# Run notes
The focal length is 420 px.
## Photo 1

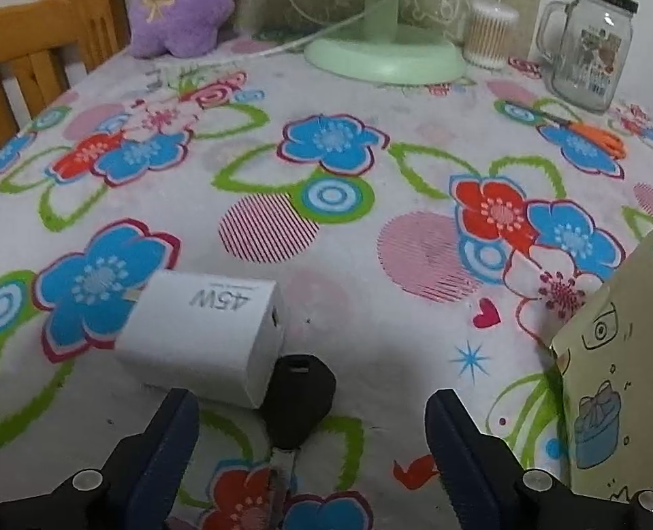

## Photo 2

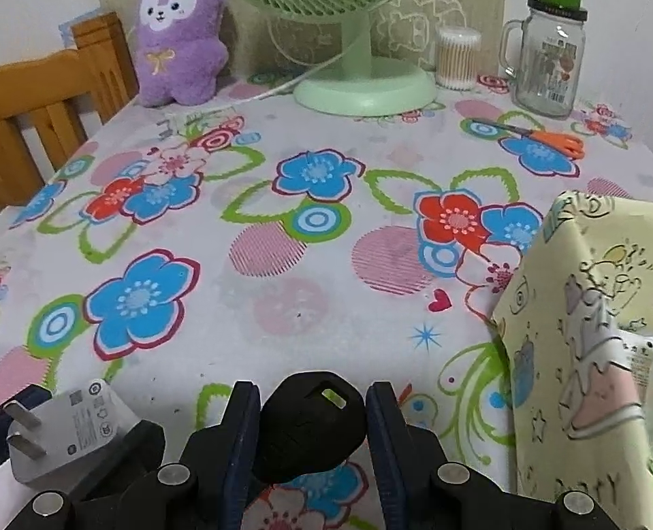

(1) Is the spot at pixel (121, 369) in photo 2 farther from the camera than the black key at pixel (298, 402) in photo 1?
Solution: yep
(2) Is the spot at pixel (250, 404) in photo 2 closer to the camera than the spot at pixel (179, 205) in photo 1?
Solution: yep
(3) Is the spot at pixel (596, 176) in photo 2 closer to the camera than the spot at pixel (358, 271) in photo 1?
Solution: nope
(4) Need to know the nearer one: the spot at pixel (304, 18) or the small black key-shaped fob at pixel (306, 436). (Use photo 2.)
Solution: small black key-shaped fob at pixel (306, 436)
